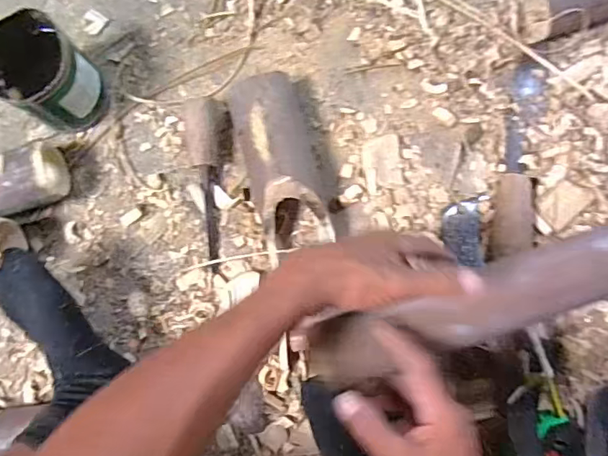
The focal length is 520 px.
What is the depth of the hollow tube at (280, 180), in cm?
60.0
